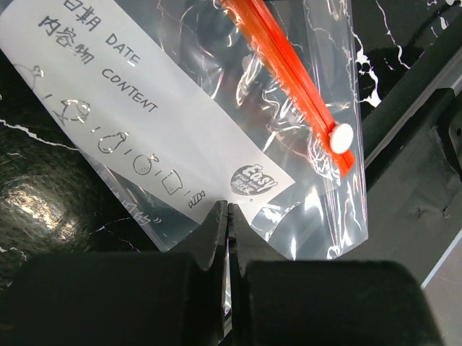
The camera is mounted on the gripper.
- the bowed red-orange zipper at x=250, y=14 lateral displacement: right: 0.4 in
